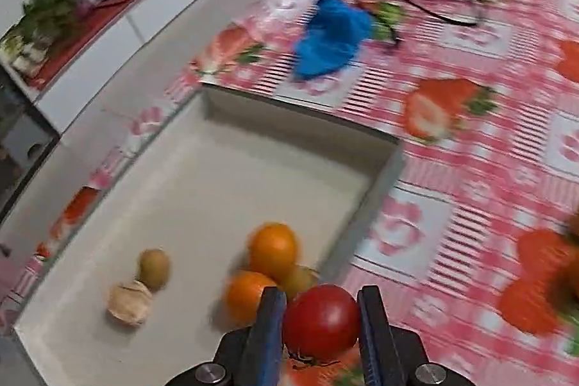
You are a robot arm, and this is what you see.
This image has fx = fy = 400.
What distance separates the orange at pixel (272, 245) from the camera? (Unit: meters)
Approximately 0.239 meters.
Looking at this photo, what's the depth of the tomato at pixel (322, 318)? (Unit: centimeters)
Approximately 9.9 centimeters.
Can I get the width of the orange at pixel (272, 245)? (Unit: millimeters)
Approximately 32 millimeters.
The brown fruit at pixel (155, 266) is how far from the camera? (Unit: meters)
Approximately 0.258 meters.
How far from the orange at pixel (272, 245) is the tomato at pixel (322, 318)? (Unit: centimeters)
Approximately 14.4 centimeters.
